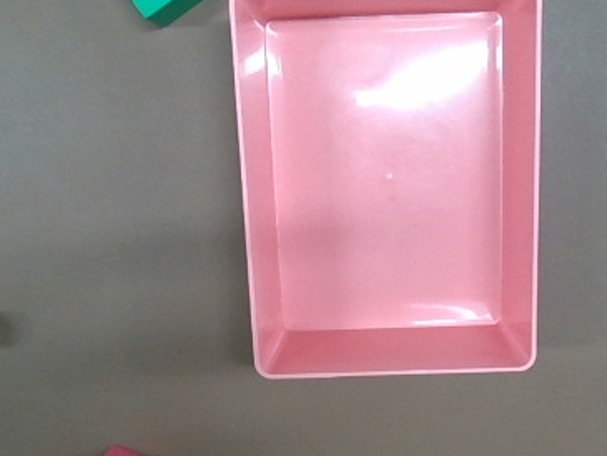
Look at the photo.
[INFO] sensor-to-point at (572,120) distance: 588 millimeters
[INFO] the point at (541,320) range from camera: 622 millimeters
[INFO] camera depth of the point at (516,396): 638 millimeters
